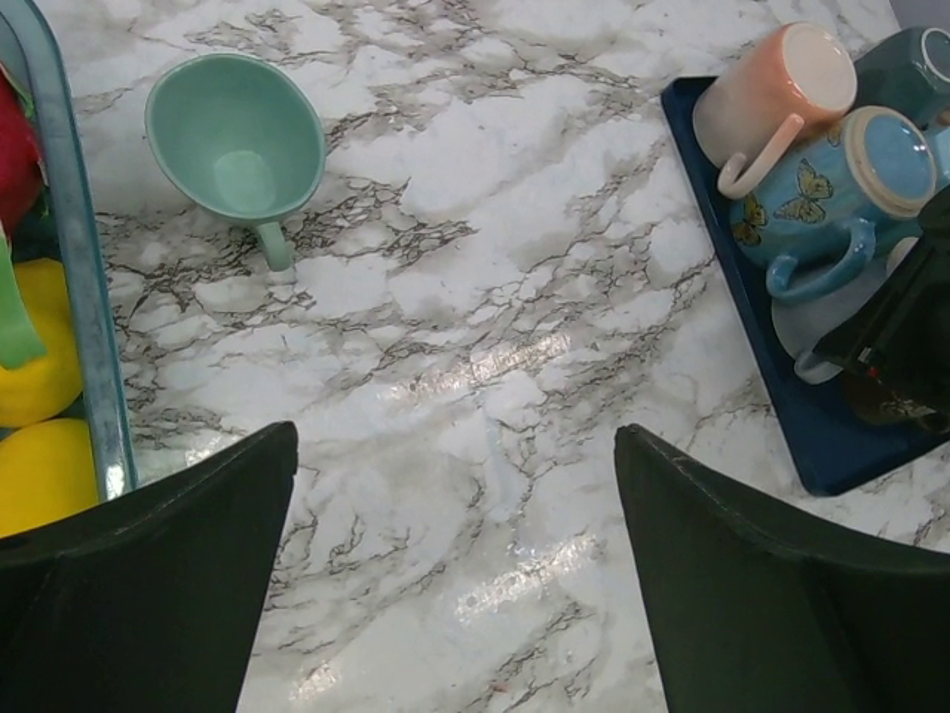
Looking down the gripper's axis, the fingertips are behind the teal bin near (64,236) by 12.1 cm.
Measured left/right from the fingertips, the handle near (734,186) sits 20.7 cm right.
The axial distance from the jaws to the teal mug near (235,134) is 24.9 cm.
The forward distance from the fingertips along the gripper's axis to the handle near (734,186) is 31.6 cm.
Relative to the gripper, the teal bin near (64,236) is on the left.
